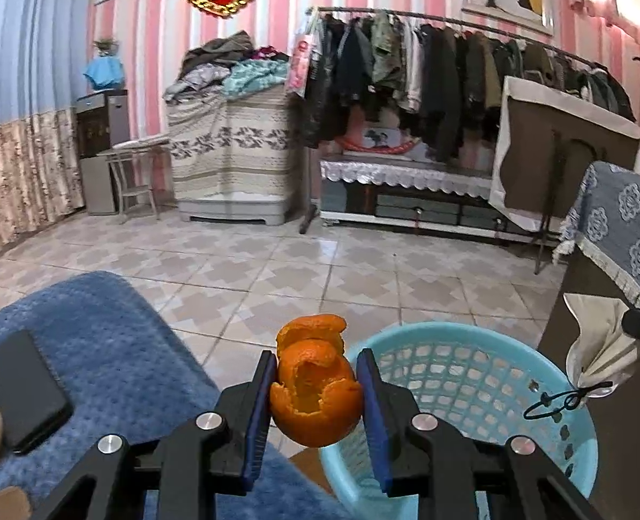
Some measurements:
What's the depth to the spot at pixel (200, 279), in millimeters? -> 1410
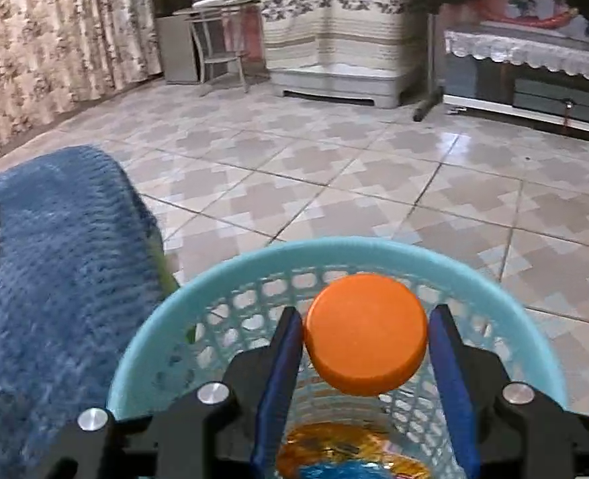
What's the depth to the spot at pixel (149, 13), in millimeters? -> 2593
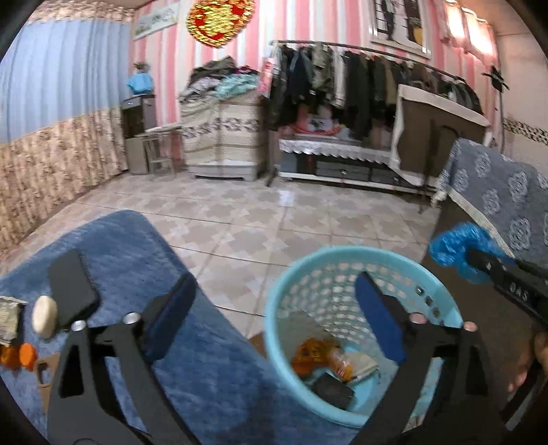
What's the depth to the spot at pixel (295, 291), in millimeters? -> 267
